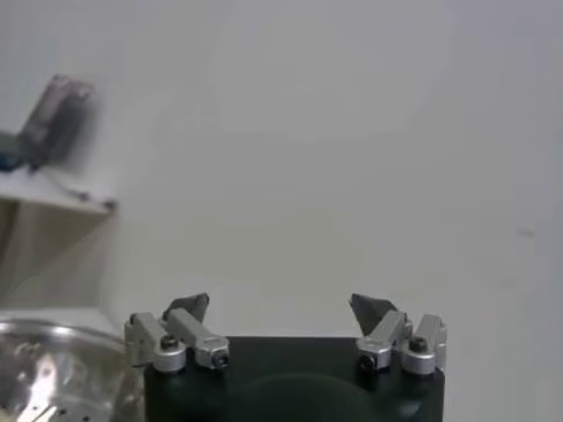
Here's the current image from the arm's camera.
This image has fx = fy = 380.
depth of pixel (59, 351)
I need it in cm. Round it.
The camera is 35 cm from pixel (59, 351).
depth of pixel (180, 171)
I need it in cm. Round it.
The camera is 76 cm from pixel (180, 171).
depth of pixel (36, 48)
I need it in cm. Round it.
The camera is 120 cm from pixel (36, 48).
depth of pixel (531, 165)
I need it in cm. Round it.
The camera is 36 cm from pixel (531, 165).
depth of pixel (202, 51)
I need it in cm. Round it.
The camera is 77 cm from pixel (202, 51).
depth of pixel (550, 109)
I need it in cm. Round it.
The camera is 35 cm from pixel (550, 109).
